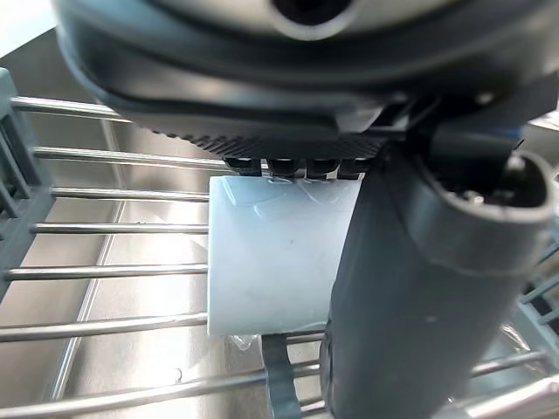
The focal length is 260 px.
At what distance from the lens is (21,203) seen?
0.148m

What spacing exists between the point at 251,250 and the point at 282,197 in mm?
23

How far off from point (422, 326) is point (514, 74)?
0.163 ft

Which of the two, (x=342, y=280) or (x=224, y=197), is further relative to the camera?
(x=224, y=197)

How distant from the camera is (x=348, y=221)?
0.103m

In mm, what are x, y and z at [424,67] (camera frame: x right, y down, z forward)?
(21, -25, 43)

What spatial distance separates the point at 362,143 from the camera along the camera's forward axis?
61 millimetres

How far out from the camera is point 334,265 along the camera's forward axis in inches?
3.99

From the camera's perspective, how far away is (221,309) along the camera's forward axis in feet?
0.304

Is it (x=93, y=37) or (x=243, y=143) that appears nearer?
(x=93, y=37)

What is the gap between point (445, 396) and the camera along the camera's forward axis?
0.215 feet

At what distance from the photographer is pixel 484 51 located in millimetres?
41

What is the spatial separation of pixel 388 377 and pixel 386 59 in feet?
0.230

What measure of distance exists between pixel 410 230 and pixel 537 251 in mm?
21

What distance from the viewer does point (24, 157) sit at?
0.491ft

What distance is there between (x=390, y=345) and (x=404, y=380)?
11mm

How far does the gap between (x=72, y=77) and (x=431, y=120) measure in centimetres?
28.7

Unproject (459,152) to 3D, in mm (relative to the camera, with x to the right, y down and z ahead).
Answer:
(31, -13, 49)

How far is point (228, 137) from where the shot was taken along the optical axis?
0.063 metres

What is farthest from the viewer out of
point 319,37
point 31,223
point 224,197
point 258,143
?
point 31,223

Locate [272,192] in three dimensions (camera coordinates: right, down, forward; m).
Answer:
(-0.008, -0.012, 0.101)

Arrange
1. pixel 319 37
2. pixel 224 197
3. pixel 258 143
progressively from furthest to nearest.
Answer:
pixel 224 197, pixel 258 143, pixel 319 37
